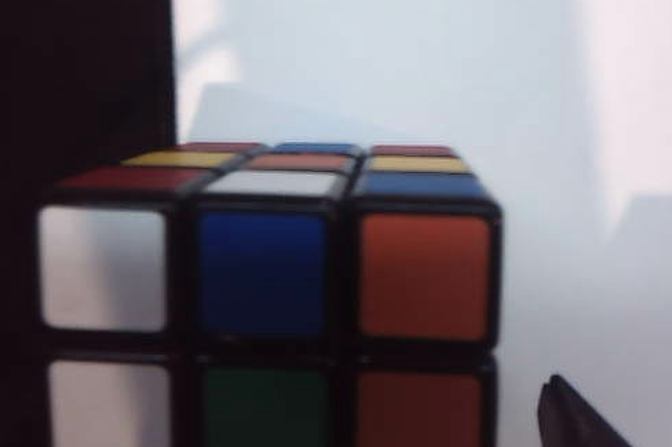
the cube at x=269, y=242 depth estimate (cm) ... 7.4
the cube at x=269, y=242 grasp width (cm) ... 1.8
